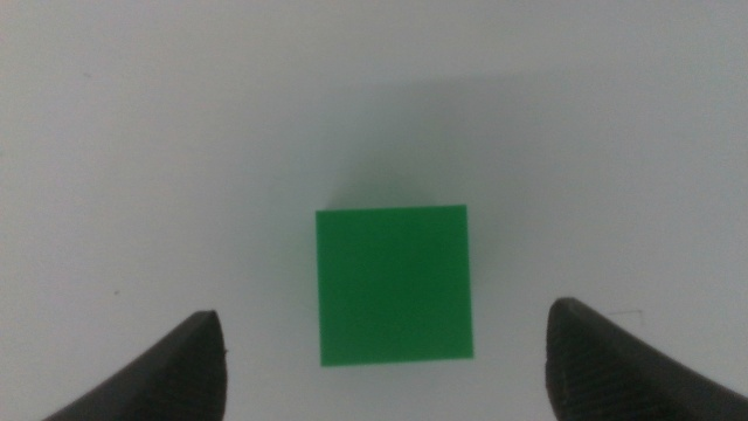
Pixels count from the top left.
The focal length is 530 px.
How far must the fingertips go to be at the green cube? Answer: About 5.2 centimetres.
